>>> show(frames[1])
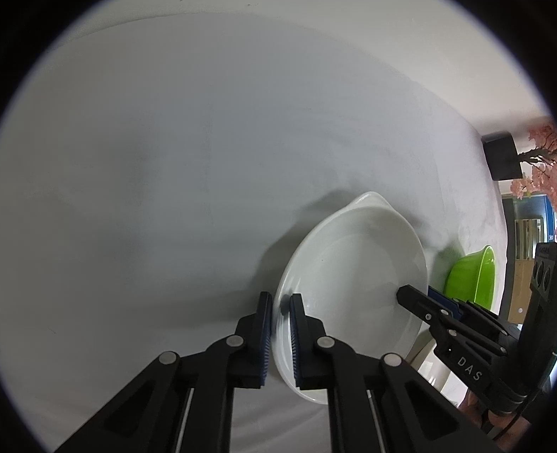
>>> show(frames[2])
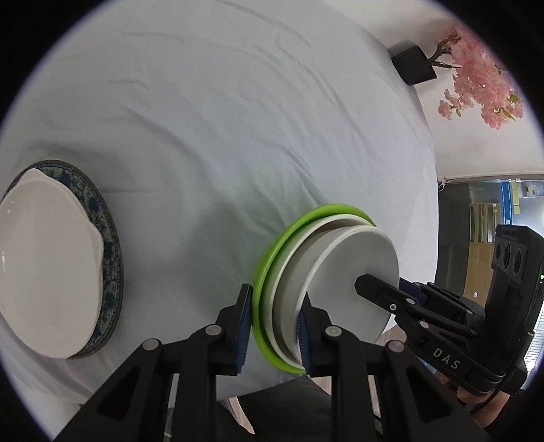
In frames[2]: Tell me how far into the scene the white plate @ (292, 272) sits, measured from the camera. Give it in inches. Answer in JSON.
{"estimate_in": 4.4}
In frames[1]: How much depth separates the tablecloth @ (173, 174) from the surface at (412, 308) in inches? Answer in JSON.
{"estimate_in": 1.1}
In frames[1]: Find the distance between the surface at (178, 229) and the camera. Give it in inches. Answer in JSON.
{"estimate_in": 4.2}
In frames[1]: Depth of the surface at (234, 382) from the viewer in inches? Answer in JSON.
{"estimate_in": 2.3}
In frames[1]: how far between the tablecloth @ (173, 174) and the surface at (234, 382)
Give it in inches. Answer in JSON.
{"estimate_in": 4.1}
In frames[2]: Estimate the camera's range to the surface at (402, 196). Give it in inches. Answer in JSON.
{"estimate_in": 13.6}
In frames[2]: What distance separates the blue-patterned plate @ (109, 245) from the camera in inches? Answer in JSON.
{"estimate_in": 5.1}
